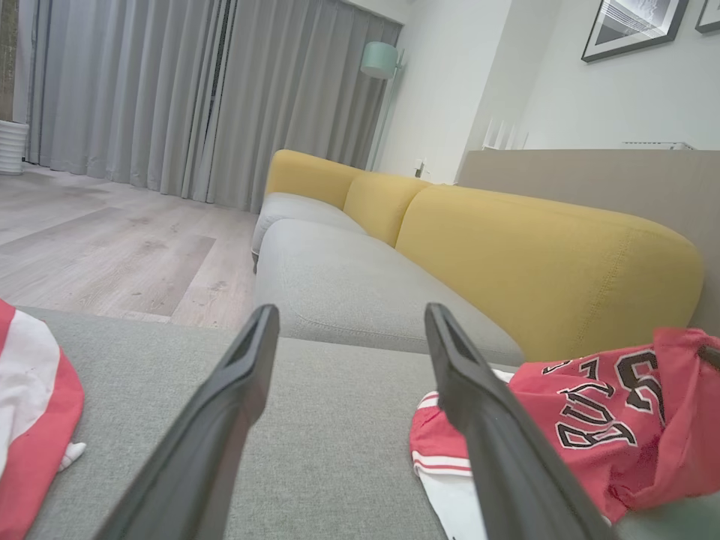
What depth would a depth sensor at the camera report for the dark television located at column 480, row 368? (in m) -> not visible
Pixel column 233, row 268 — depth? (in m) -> 1.85 m
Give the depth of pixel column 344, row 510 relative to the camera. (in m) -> 0.23 m
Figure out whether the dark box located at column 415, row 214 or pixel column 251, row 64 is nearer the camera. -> not found
